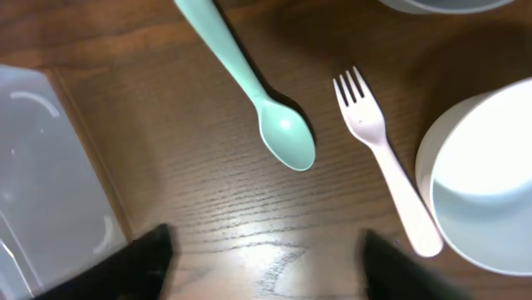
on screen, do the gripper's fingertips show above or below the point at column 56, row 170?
Below
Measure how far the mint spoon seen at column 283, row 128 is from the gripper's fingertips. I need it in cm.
Roughly 11.3 cm
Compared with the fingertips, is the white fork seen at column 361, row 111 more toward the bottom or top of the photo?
Top
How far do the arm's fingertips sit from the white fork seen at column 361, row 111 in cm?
Roughly 13.6 cm
